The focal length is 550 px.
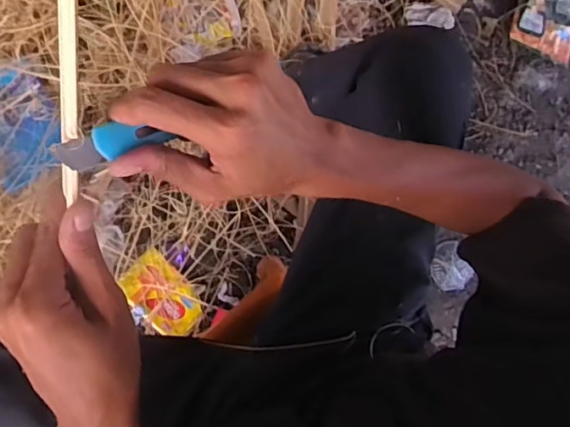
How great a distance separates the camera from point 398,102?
53.2cm

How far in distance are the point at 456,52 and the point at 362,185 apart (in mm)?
207

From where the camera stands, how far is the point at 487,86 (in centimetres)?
105.0

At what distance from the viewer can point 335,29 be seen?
3.398 feet

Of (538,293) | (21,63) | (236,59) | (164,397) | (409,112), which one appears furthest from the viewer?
(21,63)

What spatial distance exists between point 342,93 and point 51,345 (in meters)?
0.417

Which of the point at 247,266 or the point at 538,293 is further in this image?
the point at 247,266

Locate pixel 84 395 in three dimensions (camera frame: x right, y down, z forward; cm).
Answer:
(-11.8, 10.7, 32.1)

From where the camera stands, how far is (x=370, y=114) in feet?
1.826

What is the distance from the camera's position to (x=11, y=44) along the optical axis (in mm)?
896

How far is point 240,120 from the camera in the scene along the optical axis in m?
0.302

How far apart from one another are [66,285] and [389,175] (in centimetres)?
23.9

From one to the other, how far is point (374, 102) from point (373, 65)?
0.119 ft

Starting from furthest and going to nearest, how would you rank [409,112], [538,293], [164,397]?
[164,397], [409,112], [538,293]

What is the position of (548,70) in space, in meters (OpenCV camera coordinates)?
(0.509, -0.276, 1.056)

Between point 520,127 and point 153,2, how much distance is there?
713mm

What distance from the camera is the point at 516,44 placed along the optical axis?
1.052m

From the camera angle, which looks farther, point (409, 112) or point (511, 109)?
point (511, 109)

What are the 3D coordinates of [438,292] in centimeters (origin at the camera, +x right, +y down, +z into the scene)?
(28.9, 14.9, 102.4)

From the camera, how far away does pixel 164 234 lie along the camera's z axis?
95.5 cm

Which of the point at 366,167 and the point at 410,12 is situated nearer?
the point at 366,167

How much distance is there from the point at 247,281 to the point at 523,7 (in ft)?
2.469

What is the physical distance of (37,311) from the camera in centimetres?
29.6
